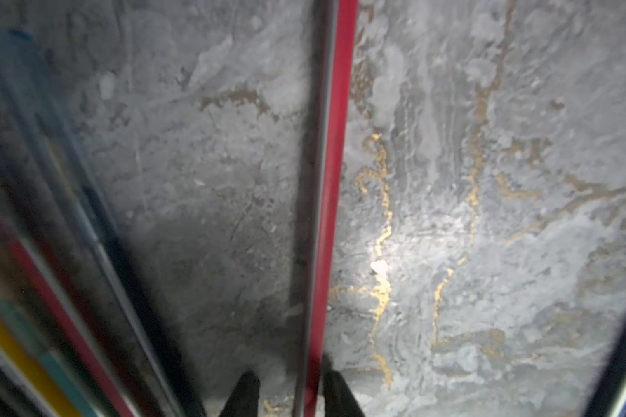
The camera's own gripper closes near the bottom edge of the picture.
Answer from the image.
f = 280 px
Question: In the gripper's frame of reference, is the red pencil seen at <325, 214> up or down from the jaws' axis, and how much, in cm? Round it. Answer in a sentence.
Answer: Seen from the wrist camera, the red pencil seen at <325, 214> sits off the gripper axis vertically, at 6 centimetres up.

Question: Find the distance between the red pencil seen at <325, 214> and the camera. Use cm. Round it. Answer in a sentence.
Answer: The red pencil seen at <325, 214> sits 8 centimetres from the camera.

